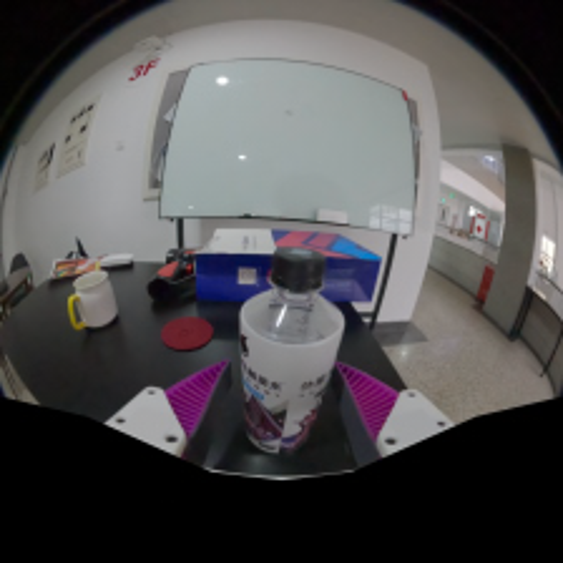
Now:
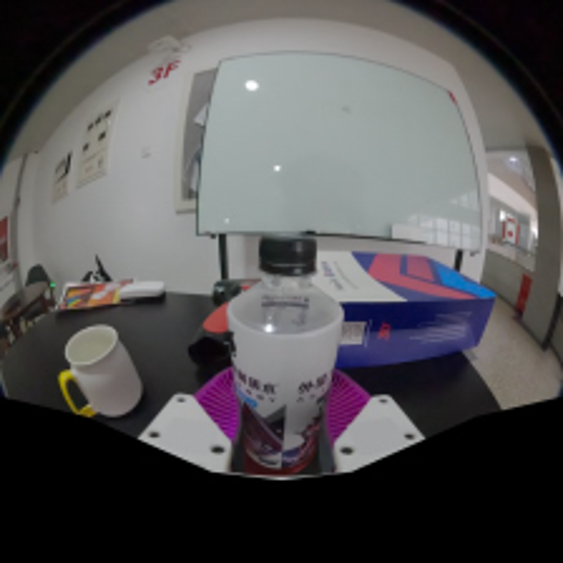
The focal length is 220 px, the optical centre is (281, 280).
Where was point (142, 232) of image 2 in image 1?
[113, 217]
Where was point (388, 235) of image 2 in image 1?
[313, 217]
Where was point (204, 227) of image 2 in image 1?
[166, 212]
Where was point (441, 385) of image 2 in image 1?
hidden
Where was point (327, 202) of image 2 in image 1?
[264, 191]
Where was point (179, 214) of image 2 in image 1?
[146, 202]
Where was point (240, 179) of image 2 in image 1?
[194, 173]
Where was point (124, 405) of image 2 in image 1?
[105, 318]
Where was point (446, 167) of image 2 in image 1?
[380, 159]
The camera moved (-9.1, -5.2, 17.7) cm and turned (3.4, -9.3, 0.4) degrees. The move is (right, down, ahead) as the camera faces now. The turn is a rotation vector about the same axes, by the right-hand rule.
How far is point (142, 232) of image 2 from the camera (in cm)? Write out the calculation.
Match in image 1: (113, 217)
Lens distortion: too large to triangulate
Depth by eye ≈ 124.2 cm
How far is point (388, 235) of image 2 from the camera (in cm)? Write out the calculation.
Match in image 1: (313, 217)
Lens distortion: too large to triangulate
Depth by eye ≈ 71.6 cm
